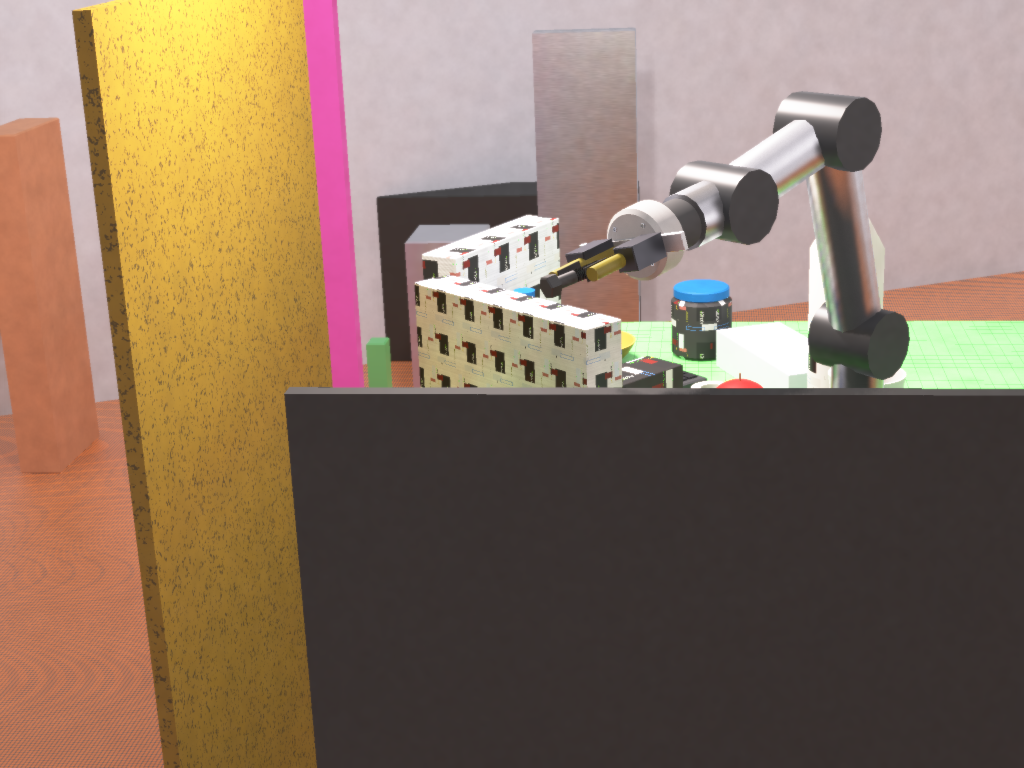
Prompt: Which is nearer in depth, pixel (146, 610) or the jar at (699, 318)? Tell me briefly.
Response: Pixel (146, 610) is nearer the lens.

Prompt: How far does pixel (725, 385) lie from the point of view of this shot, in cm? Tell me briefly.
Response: Maybe 194 cm.

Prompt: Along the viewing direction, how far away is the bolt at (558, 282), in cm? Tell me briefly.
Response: The depth is 138 cm.

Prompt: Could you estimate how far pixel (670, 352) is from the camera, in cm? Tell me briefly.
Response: The depth is 231 cm.

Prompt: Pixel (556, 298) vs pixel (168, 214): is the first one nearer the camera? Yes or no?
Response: No

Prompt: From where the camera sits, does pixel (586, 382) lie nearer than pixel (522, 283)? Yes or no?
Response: Yes

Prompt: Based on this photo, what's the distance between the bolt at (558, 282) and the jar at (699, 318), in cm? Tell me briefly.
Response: The distance is about 89 cm.

